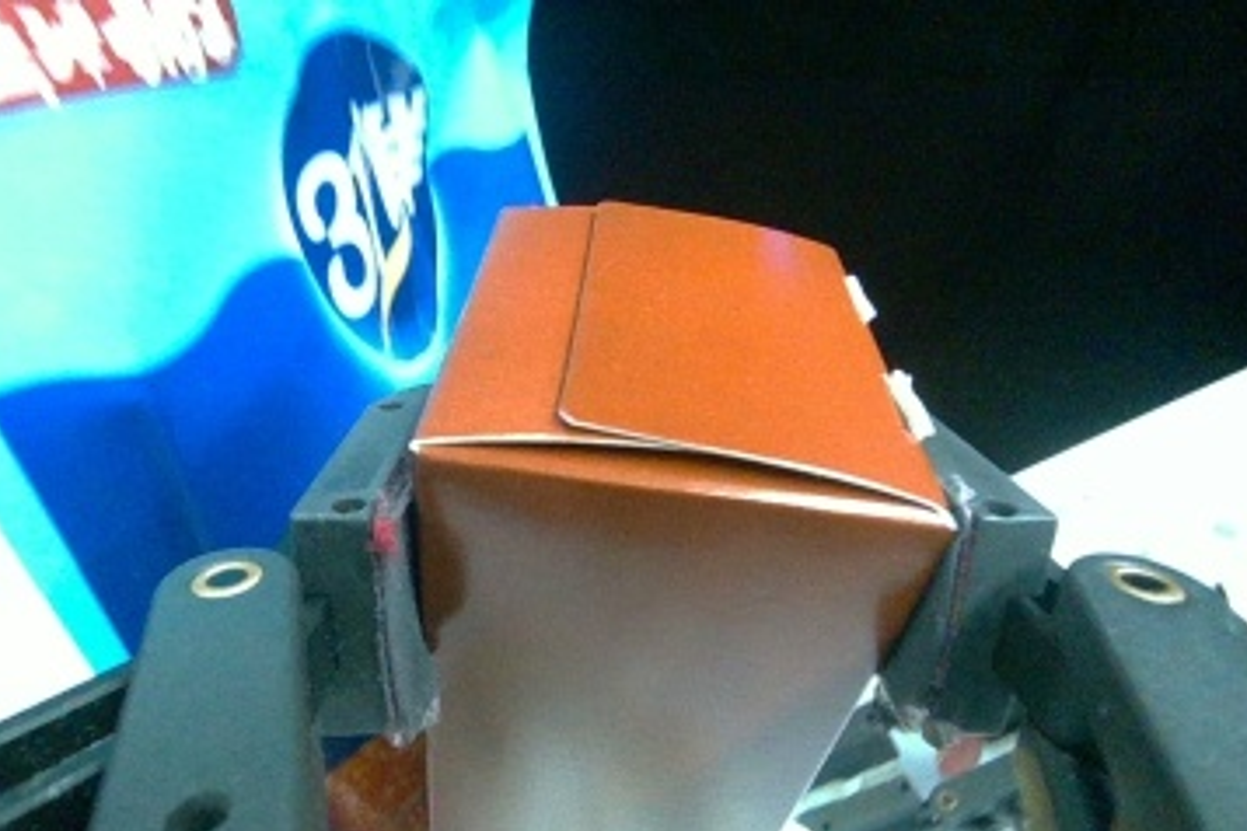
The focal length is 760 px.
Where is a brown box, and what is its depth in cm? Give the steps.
Pixel: (686, 521)
Endpoints: (424, 520), (948, 520)
Apparent size = 948 - 424 = 524 px
Actual size: about 5.2 cm
Distance from the camera = focal length * actual size / apparent size = 760 * 5.2 / 524 = 7.5 cm
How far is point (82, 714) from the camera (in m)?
0.07
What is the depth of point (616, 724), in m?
0.09
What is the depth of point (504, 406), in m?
0.08
